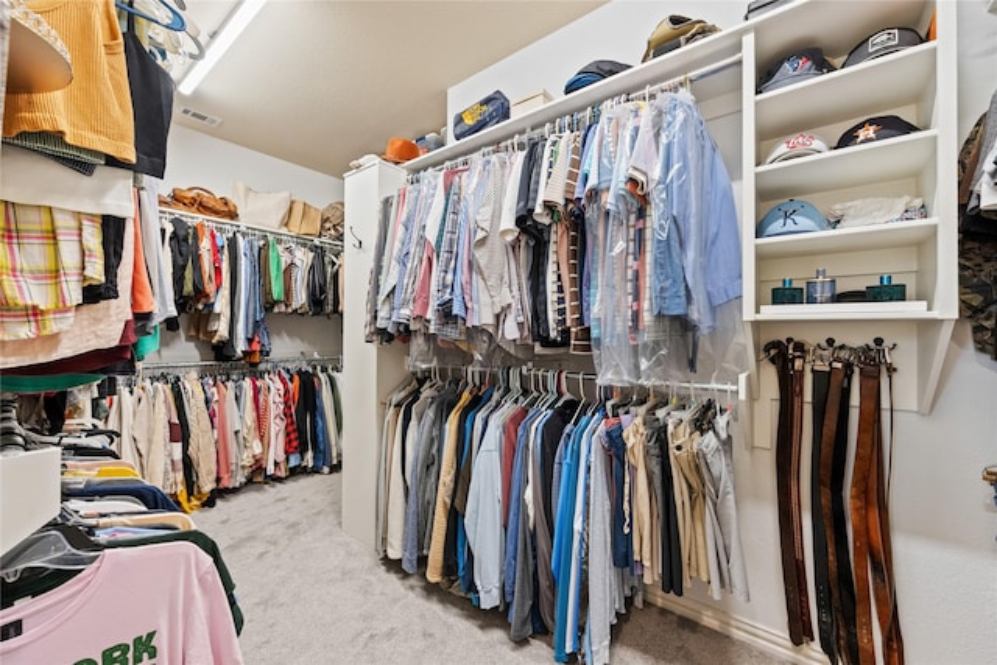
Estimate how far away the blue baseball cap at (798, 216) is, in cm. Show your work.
Endpoints: (756, 229), (829, 220)
Actual size ≈ 23.1 cm
Size in pixels = √((829 - 756)² + (229 - 220)²) = 74 px
Focal length ≈ 400 px
Depth = focal length × actual size / size in pixels = 400 × 23.1 / 74 = 124.9 cm
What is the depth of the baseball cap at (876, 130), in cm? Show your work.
Endpoints: (834, 146), (920, 128)
Actual size ≈ 25.2 cm
Size in pixels = √((920 - 834)² + (146 - 128)²) = 88 px
Depth = focal length × actual size / size in pixels = 400 × 25.2 / 88 = 114.5 cm
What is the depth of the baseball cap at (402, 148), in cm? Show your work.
Endpoints: (383, 154), (421, 154)
Actual size ≈ 22.9 cm
Size in pixels = 421 - 383 = 38 px
Depth = focal length × actual size / size in pixels = 400 × 22.9 / 38 = 241.1 cm
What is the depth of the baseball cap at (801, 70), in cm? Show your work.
Endpoints: (756, 90), (834, 65)
Actual size ≈ 25.4 cm
Size in pixels = √((834 - 756)² + (90 - 65)²) = 82 px
Depth = focal length × actual size / size in pixels = 400 × 25.4 / 82 = 123.9 cm
